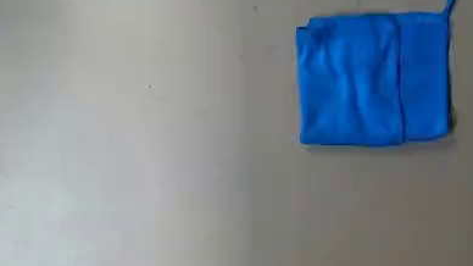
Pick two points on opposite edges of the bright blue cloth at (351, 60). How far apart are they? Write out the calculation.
Actual size ≈ 16.9 cm
Edges: (298, 63), (447, 57)
Size in the image = √((447 - 298)² + (63 - 57)²) = 149 px
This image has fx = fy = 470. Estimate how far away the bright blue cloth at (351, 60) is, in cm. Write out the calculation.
Distance from the camera = focal length · actual size / size in the image = 470 · 16.9 / 149 = 53.3 cm
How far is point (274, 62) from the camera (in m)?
0.551
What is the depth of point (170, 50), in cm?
55.6
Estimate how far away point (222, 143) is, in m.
0.571
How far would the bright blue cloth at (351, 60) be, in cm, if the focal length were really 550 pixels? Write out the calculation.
Distance from the camera = focal length · actual size / size in the image = 550 · 16.9 / 149 = 62.4 cm
